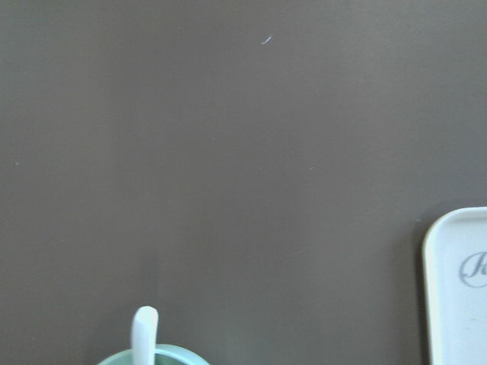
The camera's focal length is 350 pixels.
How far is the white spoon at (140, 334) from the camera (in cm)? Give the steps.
Real size: about 1.7 cm
Edge pixels: (132, 334), (155, 336)
Size in pixels = sqrt((155 - 132)^2 + (336 - 334)^2) = 23 px
Distance = focal length * real size / size in pixels = 350 * 1.7 / 23 = 25.9 cm
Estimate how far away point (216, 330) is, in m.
0.31
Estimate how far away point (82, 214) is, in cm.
34.3
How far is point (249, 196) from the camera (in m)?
0.31
